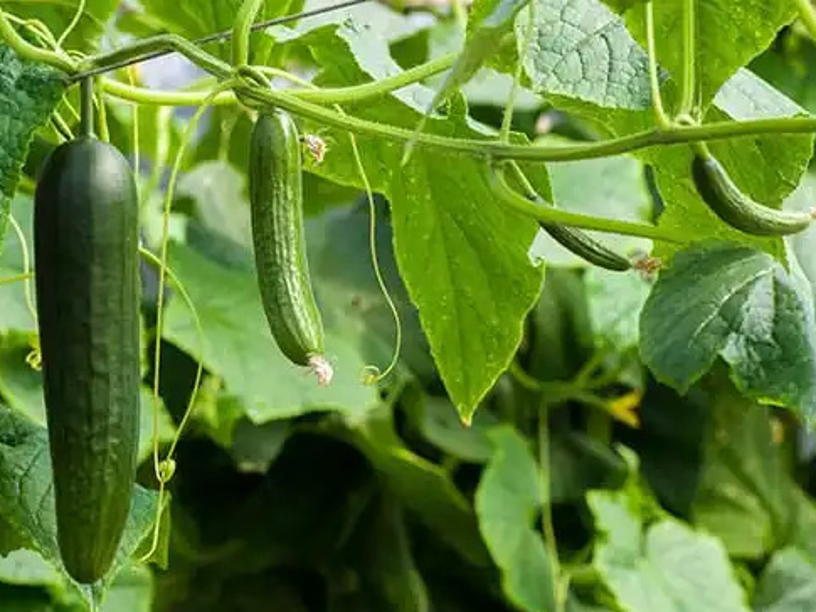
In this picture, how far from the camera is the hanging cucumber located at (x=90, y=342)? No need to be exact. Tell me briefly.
Depth: 94 cm.
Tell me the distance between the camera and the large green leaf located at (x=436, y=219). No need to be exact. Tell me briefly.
Its depth is about 124 cm.
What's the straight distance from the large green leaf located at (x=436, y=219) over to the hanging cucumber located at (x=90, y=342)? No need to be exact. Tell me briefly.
Somewhere around 34 cm.
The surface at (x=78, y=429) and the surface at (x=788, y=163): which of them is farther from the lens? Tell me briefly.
The surface at (x=788, y=163), by depth.
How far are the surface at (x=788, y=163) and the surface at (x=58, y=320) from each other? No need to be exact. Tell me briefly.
Somewhere around 42 cm.
